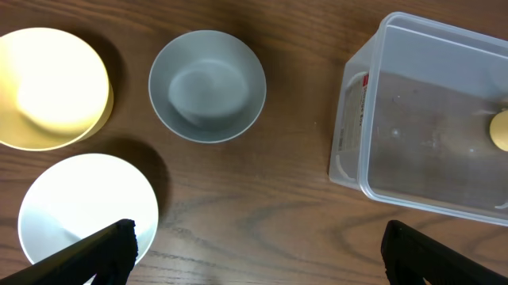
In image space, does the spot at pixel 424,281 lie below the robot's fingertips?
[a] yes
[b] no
a
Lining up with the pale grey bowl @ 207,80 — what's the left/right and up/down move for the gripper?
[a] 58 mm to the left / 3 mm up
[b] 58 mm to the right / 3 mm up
a
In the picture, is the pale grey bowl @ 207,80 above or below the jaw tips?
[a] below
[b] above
b
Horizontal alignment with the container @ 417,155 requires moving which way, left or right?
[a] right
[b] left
a
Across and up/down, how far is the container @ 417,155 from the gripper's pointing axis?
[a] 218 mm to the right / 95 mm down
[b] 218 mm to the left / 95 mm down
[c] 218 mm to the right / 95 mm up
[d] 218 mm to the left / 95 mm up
a
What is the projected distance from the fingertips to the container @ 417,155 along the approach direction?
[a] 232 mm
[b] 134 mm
a
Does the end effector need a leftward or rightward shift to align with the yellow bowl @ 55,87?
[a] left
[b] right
a
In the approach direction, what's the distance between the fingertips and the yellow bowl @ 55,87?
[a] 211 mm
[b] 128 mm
a
